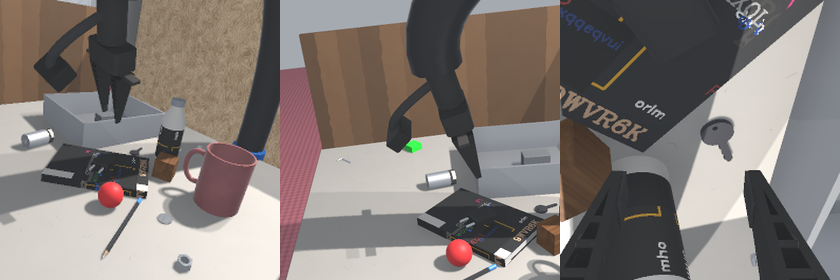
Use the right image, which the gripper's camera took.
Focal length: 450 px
Operator: Between the cube at pixel [563, 169] and the spot at [605, 195], which is further from where the shot was taken?
Robot: The cube at pixel [563, 169].
Operator: Between the key at pixel [718, 135] and the book at pixel [593, 55], which is further from where the shot was taken?
Robot: The key.
Operator: Between the spot at [594, 180] and the spot at [681, 216], which is further from where the shot was taken?
Robot: The spot at [681, 216].
Operator: Between the bottle at pixel [650, 244] and the spot at [749, 229], which is further from where the shot was taken?
Robot: The spot at [749, 229].
